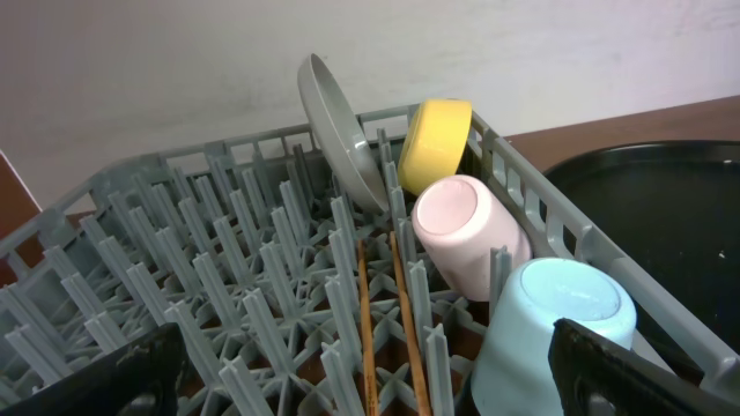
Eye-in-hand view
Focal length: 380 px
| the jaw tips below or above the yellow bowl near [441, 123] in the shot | below |
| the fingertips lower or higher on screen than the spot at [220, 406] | higher |
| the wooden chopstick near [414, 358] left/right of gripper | right |
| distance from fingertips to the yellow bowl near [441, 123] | 11.8 in |
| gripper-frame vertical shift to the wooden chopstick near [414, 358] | down 5.3 in |
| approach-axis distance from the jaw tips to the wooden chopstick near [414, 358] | 4.5 in |
